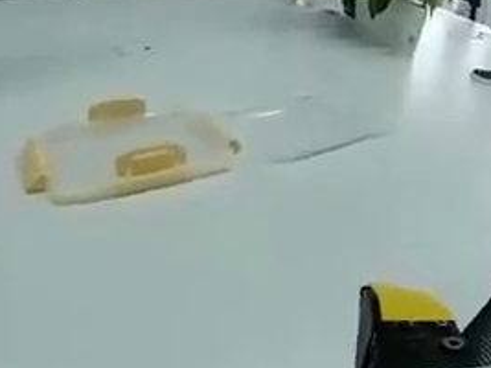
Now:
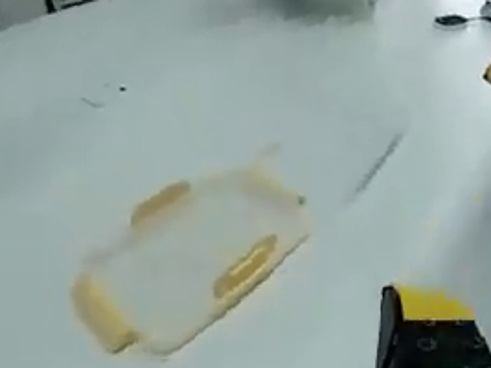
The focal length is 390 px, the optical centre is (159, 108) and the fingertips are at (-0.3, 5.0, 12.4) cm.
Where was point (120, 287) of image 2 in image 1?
[55, 156]
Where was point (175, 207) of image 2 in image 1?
[128, 121]
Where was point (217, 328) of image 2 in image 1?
[117, 203]
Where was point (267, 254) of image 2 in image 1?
[174, 161]
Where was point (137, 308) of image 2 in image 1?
[61, 172]
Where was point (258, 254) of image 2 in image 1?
[163, 155]
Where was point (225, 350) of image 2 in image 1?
[117, 220]
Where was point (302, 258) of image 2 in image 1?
[216, 183]
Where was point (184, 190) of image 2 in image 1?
[139, 110]
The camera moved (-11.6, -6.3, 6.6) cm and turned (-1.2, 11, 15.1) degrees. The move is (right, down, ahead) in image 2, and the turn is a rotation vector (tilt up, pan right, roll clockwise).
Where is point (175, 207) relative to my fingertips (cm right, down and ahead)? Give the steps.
Same point in image 1: (128, 121)
Lens distortion: small
Corrected for the turn = (128, 121) rotated by (1.2, -11, -15.1) degrees = (55, 131)
Parallax in x = 55 - 175 = -120 px
Pixels from centre = 55 - 159 = -104 px
Depth = (focal length × move right - pixels from centre × move ahead) / parallax = (390 × (-11.6) - (-104) × 6.6) / (-120) = (-4524 - (-686.4)) / (-120) = -3837.6 / (-120) = 32.0 cm
Right of the camera ≈ 1.4 cm
Down from the camera ≈ 8.3 cm
From the fingertips = (right, down, depth) - fingertips = (1.4, 8.3, 32.0) - (-0.3, 5.0, 12.4) = (1.7, 3.3, 19.6) cm
Between the fingers? no
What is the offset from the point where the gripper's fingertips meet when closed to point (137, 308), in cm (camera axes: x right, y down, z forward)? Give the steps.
Same point in image 1: (61, 172)
Lens distortion: large, but it has little effect on this depth
Corrected for the turn = (61, 172) rotated by (1.2, -11, -15.1) degrees = (-1, 203)
Parallax in x = -1 - 137 = -138 px
Pixels from centre = -1 - 159 = -160 px
Depth = (focal length × move right - pixels from centre × move ahead) / parallax = (390 × (-11.6) - (-160) × 6.6) / (-138) = (-4524 - (-1056)) / (-138) = -3468 / (-138) = 25.1 cm
Right of the camera ≈ -1.5 cm
Down from the camera ≈ 14.2 cm
From the fingertips = (right, down, depth) - fingertips = (-1.5, 14.2, 25.1) - (-0.3, 5.0, 12.4) = (-1.2, 9.2, 12.7) cm
Between the fingers? no
